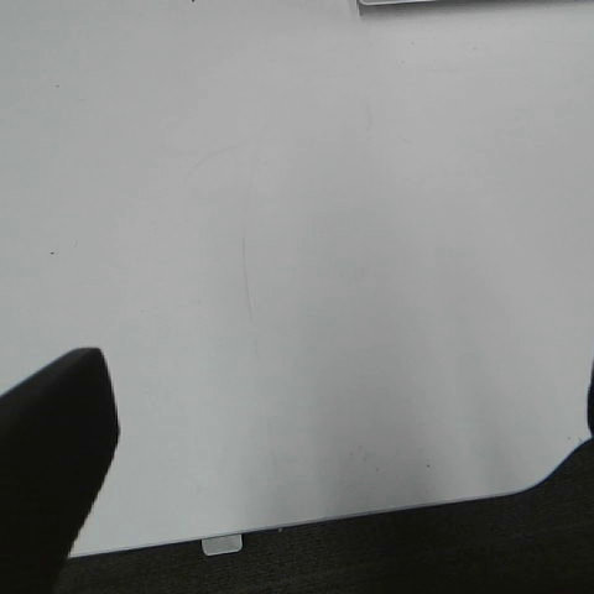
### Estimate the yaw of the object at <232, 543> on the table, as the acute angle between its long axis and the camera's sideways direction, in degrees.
3°

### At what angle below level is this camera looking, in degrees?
68°

